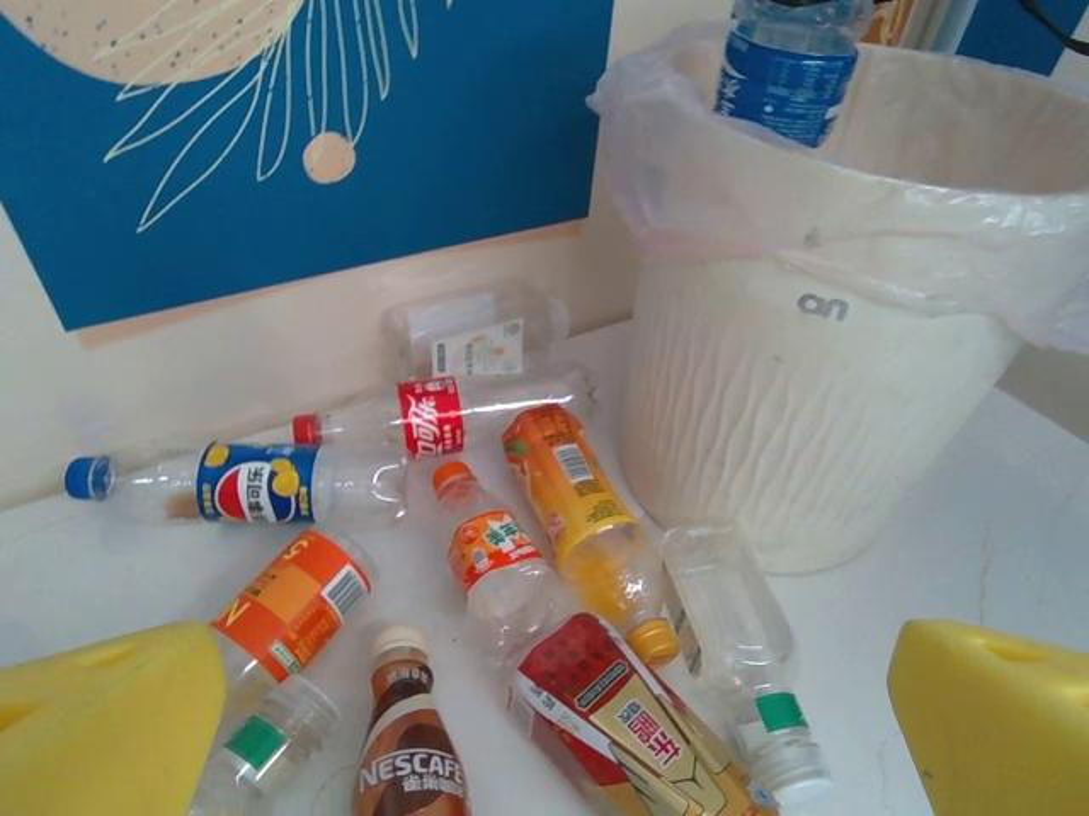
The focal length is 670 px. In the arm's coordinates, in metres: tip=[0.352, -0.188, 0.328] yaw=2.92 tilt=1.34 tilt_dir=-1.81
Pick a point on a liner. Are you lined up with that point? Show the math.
Liner: pixel (885, 240)
Spot straight below the gripper: below the image
Gap right in the image ≈ 0.149 m
Gap up in the image ≈ 0.221 m
Image right, in the arm's axes = (cos(yaw), sin(yaw)) = (cos(2.92), sin(2.92)) = (-0.976, 0.220)
Image up, in the arm's axes = (-sin(yaw), cos(yaw)) = (-0.220, -0.976)
Move = gap right × image right + gap up × image up = 0.149 × (-0.976, 0.220) + 0.221 × (-0.220, -0.976) = (-0.194, -0.183) m
New position = tip + move = (0.352, -0.188) + (-0.194, -0.183) = (0.158, -0.371) m
Distance to move = √((-0.194)² + (-0.183)²) = 0.267 m
Lined up (within 0.02 m)? 0.267 ≥ 0.02, so no
